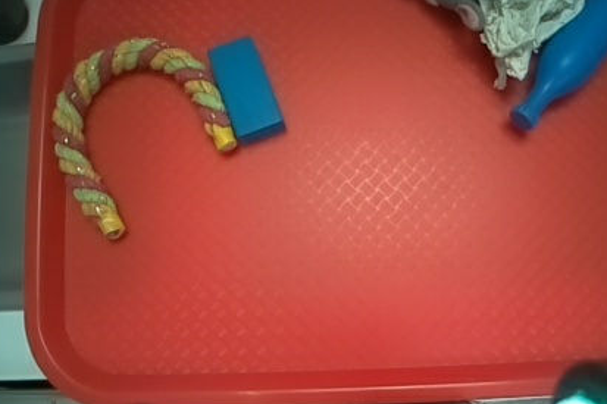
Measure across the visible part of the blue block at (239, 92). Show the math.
True span: about 3.1 cm
Endpoints: (223, 99), (269, 82)
Span in pixels = sqrt((269 - 223)^2 + (99 - 82)^2) = 49 px
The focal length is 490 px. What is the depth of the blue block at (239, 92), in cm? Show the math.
Distance from the camera = focal length * true span / span in pixels = 490 * 3.1 / 49 = 31.0 cm
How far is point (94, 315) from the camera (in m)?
0.300
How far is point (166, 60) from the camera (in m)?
0.306
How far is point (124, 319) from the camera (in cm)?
30.0
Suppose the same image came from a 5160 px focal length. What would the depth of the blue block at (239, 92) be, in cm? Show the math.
Distance from the camera = focal length * true span / span in pixels = 5160 * 3.1 / 49 = 326.4 cm
